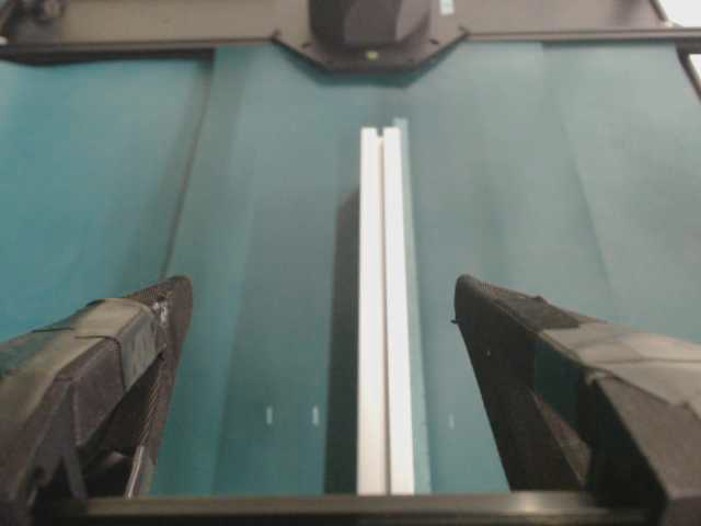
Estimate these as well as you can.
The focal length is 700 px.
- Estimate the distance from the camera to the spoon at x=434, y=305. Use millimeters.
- Not found.
- Is the rail at x=386, y=329 less than 300 mm from the camera? (yes/no)
- No.
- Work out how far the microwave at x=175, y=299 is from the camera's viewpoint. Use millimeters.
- Not in the image.
- How far do you reckon the surface at x=249, y=184 is from the surface at x=278, y=434? Use millimeters.
- ~189 mm.
- Let me know the depth of the surface at x=268, y=56. Use millimeters.
- ~586 mm.
